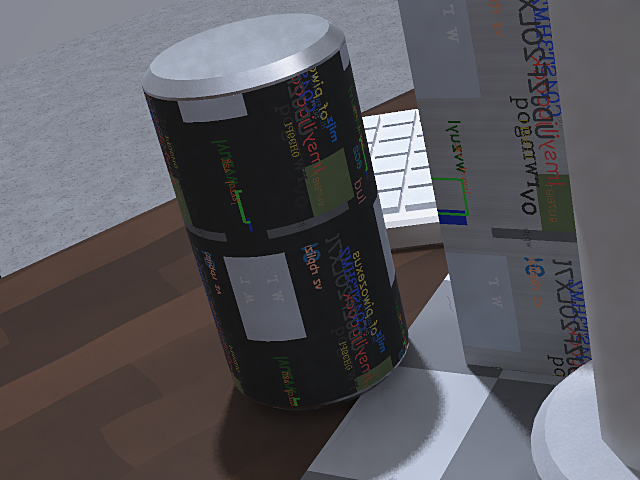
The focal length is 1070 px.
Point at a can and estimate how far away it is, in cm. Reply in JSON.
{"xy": [281, 207], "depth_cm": 32.8}
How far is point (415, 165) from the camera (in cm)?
49.2
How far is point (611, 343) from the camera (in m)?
0.244
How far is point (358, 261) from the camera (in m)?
0.347
